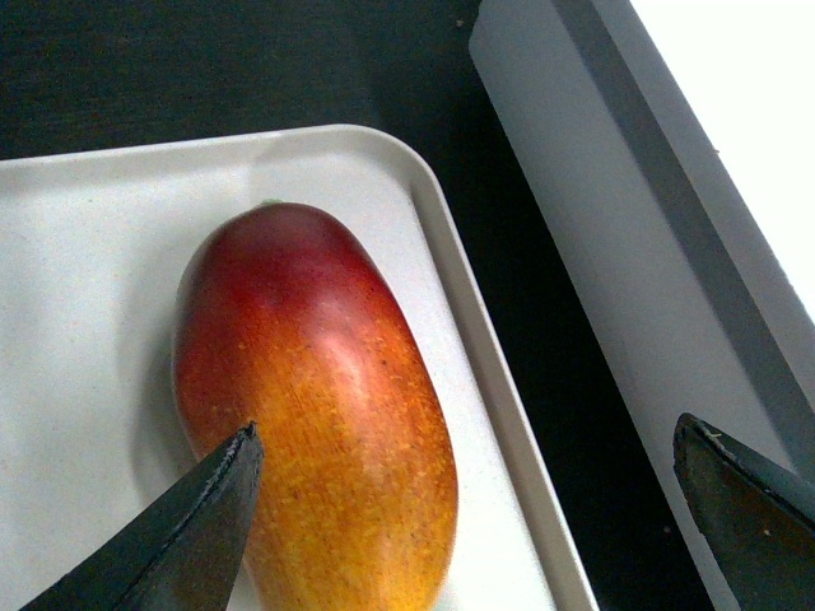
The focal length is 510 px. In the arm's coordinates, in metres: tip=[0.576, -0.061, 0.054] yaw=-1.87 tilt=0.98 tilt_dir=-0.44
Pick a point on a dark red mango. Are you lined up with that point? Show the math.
Dark red mango: at (320, 407)
Where the gripper would land if lowered straight down: (441, 450)
Offset right in the picture: about -0.028 m
Offset up in the picture: about 0.006 m
Picture right, in the arm's axes = (cos(yaw), sin(yaw)) = (cos(-1.87), sin(-1.87)) = (-0.295, -0.956)
Picture up, in the arm's axes = (-sin(yaw), cos(yaw)) = (0.956, -0.295)
Move = offset right * picture right + offset up * picture up = -0.028 * (-0.295, -0.956) + 0.006 * (0.956, -0.295) = (0.014, 0.025) m
Target = tip + move = (0.576, -0.061) + (0.014, 0.025) = (0.590, -0.036) m
Length of the move = sqrt(0.014^2 + 0.025^2) = 0.029 m
Lined up (within 0.02 m)? 0.029 >= 0.02, so no
